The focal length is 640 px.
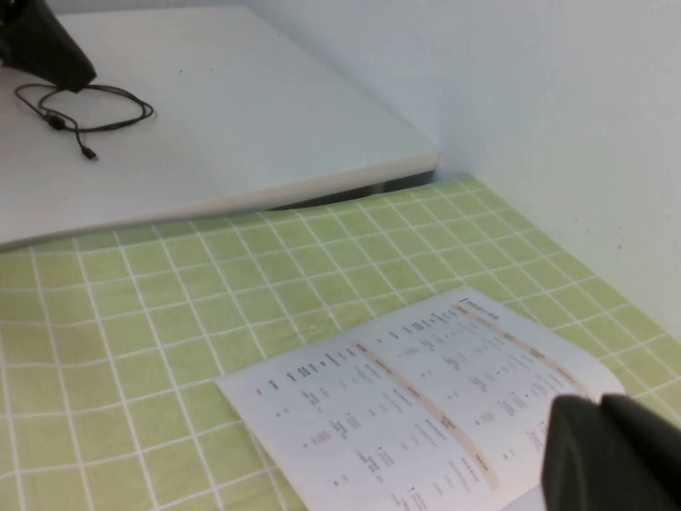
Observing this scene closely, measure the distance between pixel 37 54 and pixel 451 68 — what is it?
0.584 m

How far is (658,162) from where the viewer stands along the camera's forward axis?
2.112 ft

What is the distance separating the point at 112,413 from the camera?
19.39 inches

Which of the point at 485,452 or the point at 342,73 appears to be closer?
the point at 485,452

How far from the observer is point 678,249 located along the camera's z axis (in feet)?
2.140

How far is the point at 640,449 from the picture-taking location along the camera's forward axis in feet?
0.313

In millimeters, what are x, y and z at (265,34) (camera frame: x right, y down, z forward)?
(-129, -416, 1150)

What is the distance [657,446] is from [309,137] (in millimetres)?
822

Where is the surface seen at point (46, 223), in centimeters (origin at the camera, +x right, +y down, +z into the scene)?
(-29.6, -4.7, 66.0)

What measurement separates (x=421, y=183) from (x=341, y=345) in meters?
0.451

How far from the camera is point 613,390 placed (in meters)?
0.579

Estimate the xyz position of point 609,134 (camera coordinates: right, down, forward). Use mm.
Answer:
(285, -142, 685)

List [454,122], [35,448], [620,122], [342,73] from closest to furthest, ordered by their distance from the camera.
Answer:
[35,448], [620,122], [454,122], [342,73]

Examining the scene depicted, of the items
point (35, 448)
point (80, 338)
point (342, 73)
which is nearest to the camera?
point (35, 448)

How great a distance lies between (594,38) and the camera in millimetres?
670

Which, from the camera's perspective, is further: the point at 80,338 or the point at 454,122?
the point at 454,122

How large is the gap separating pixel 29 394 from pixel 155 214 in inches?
10.32

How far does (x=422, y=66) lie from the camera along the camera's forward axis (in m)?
0.911

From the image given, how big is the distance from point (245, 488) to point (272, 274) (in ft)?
0.805

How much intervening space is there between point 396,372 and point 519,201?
363mm

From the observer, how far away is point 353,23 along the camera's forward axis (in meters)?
1.026

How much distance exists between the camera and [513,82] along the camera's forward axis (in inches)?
30.65
